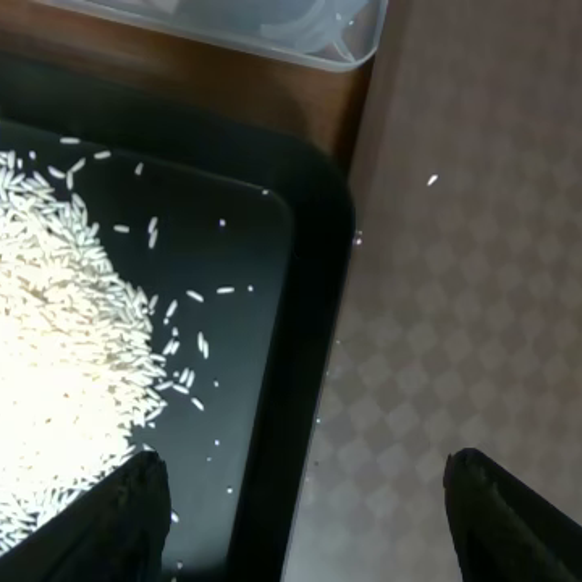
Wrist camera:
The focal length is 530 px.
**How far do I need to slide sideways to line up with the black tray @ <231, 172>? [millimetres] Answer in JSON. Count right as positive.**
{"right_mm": -26}

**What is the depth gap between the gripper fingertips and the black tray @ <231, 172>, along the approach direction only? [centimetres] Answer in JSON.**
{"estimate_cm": 12.5}

